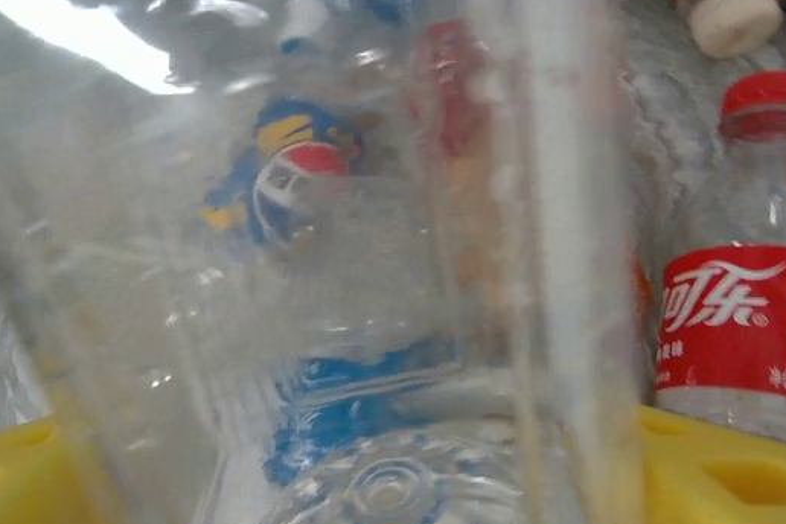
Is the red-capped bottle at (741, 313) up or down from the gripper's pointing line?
Down.
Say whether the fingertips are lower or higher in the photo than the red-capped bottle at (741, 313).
Lower.
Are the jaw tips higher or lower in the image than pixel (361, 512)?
Higher.
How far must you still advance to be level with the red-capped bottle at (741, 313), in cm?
About 7 centimetres.
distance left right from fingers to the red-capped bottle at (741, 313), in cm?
Right: 12 centimetres.
